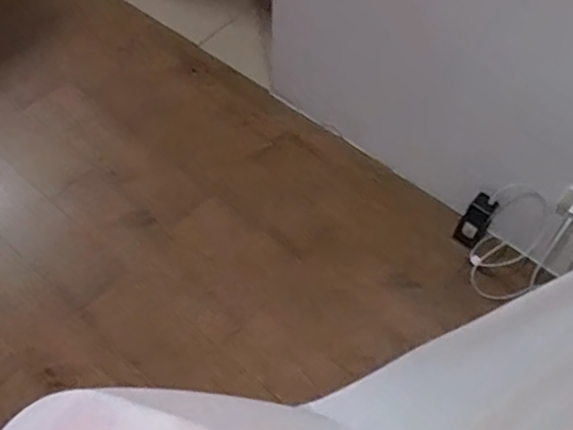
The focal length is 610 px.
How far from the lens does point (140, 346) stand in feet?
4.475

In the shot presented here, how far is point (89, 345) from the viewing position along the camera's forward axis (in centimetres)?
137.6

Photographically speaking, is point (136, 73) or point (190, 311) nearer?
point (190, 311)

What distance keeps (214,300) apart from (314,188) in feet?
1.333

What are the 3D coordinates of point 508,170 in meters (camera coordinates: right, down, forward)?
(0.578, -0.115, 1.595)

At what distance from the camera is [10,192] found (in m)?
1.581

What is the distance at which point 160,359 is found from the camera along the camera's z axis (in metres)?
1.339

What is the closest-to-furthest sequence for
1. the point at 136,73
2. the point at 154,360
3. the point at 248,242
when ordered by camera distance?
the point at 154,360 < the point at 248,242 < the point at 136,73

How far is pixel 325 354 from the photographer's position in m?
1.371

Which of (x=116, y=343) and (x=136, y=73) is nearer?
(x=116, y=343)

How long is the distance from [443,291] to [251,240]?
473mm

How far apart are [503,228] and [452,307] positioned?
0.718ft

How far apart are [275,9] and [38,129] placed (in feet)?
2.353

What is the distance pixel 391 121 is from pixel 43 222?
928mm

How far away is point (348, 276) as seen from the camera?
1464mm

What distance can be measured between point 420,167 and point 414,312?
1.396 feet

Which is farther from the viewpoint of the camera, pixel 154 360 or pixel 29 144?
pixel 29 144

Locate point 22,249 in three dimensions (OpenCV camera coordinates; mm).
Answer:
(-649, 85, 1509)

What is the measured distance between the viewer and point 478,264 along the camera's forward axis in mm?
1432

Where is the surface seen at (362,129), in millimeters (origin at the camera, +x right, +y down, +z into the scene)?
(203, -229, 1636)

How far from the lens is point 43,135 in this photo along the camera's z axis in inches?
65.05

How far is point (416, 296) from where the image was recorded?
4.665ft

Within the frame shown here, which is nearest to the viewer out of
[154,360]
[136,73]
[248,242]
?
[154,360]
